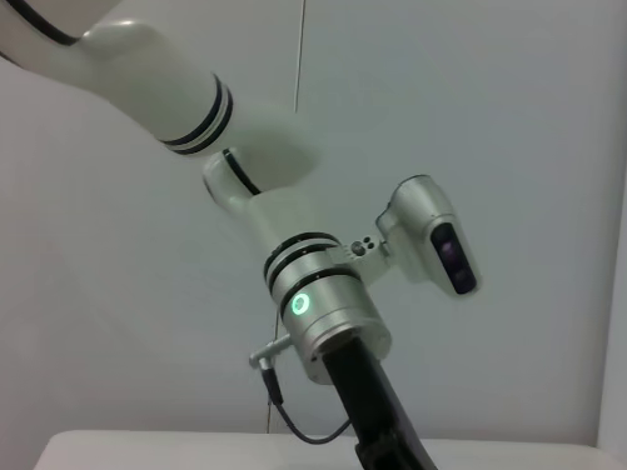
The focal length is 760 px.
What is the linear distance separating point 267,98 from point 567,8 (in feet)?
1.057

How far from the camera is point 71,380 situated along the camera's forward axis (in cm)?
74.1

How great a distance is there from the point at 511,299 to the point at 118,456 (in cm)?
41.6

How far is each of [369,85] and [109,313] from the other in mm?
341

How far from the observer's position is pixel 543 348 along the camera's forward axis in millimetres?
795

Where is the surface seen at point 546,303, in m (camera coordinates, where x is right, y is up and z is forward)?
(0.245, -0.072, 0.793)

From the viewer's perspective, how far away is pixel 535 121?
2.566ft

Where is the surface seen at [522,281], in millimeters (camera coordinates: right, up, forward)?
(219, -49, 789)

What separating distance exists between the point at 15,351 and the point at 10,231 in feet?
0.376

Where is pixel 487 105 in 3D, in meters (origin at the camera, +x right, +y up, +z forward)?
(0.178, 0.133, 0.776)

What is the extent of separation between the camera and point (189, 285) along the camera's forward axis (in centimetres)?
75.1

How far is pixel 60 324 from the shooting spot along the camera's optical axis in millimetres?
739

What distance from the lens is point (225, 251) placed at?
2.471 feet

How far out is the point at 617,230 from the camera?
0.797 metres

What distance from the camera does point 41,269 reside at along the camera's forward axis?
2.416ft

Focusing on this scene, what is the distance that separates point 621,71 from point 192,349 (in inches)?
20.68

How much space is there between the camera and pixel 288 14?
750 millimetres

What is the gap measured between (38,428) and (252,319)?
0.227 metres
